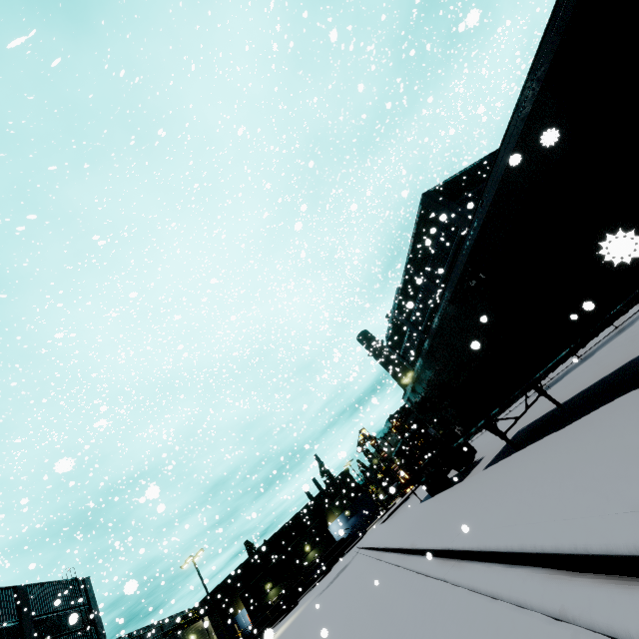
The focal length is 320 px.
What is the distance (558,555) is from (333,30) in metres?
7.45

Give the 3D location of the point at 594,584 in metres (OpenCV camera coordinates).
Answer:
(2.08, 2.01, 2.42)

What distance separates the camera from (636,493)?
252cm

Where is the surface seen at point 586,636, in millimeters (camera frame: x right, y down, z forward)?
(1866, 2215, 2232)

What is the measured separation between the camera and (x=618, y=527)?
2.30 metres

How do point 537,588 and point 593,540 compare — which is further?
point 537,588

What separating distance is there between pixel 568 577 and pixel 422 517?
990 centimetres

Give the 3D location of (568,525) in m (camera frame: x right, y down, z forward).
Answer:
(2.23, 1.84, 2.86)

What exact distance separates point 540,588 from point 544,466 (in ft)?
8.00

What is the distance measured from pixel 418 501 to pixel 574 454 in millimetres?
23858

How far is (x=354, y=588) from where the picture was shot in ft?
43.3

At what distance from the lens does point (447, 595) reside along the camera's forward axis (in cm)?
480

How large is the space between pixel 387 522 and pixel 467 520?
22.2m

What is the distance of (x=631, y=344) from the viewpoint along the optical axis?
368 inches

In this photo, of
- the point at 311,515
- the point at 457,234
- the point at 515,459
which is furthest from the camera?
the point at 311,515

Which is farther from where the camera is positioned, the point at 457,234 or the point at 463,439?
the point at 457,234

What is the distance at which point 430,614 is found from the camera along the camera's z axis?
4746mm

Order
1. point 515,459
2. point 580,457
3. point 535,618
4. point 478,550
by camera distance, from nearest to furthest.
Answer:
point 535,618, point 580,457, point 478,550, point 515,459

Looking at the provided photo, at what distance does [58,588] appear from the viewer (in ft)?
92.6

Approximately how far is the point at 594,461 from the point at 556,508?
0.72 meters

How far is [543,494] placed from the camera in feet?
13.2

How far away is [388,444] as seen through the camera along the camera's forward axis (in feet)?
236

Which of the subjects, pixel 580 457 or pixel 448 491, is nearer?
pixel 580 457
